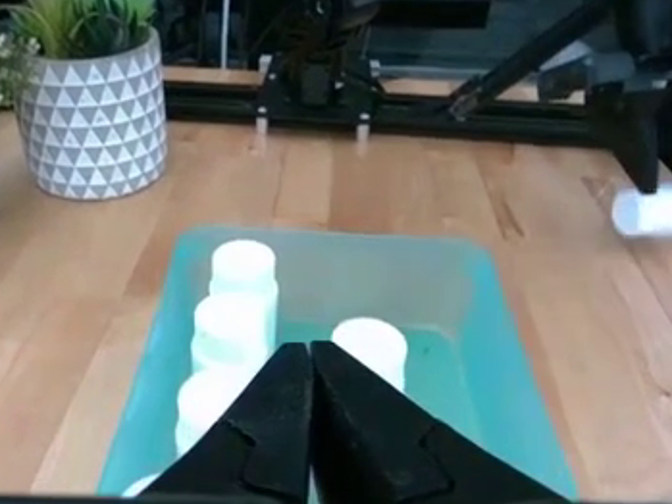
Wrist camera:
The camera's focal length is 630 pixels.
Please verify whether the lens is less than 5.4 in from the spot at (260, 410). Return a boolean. True
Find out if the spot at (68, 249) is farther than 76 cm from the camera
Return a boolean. False
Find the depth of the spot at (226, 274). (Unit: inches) ~13.7 in.
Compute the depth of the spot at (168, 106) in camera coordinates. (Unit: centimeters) ~68.6 cm.
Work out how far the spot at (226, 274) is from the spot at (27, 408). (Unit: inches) ~5.5 in.
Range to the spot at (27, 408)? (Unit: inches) ~13.2 in.
